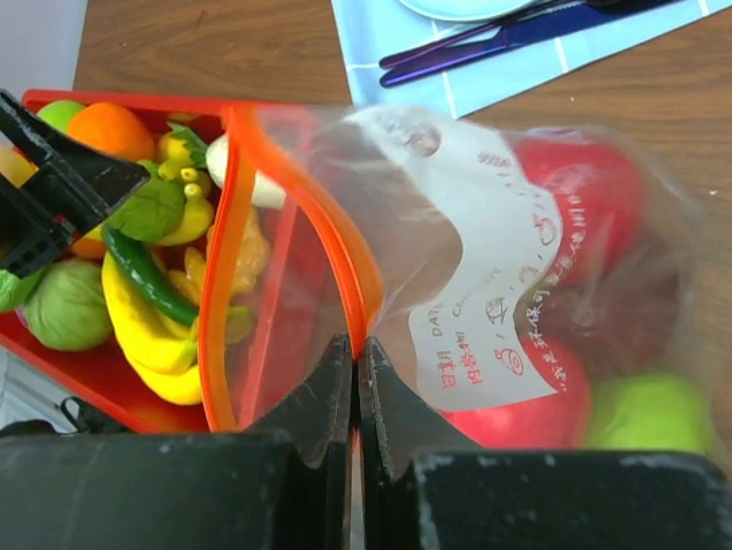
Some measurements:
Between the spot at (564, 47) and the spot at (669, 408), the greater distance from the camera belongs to the spot at (564, 47).
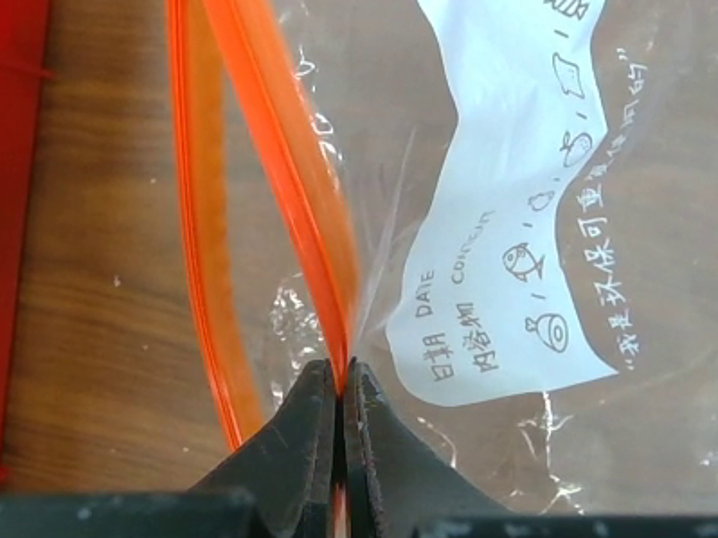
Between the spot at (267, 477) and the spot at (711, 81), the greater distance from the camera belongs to the spot at (711, 81).
